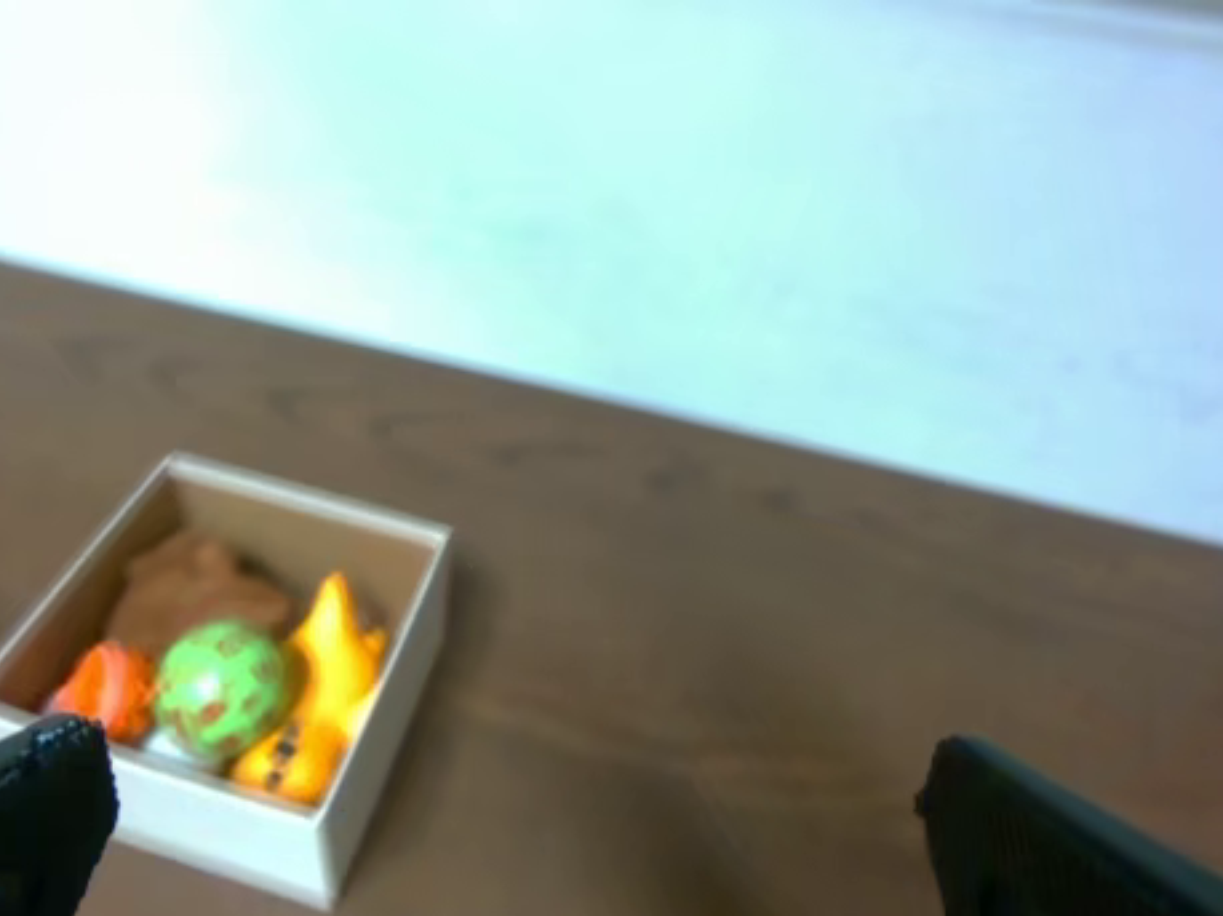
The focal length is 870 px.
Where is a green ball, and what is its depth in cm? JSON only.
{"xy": [225, 666], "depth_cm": 41.5}
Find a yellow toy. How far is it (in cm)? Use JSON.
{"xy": [289, 765], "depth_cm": 42.7}
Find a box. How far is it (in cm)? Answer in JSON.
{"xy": [241, 837], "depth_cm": 40.8}
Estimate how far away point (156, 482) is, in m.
0.52
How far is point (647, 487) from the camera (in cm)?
69.8
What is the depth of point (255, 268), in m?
0.78
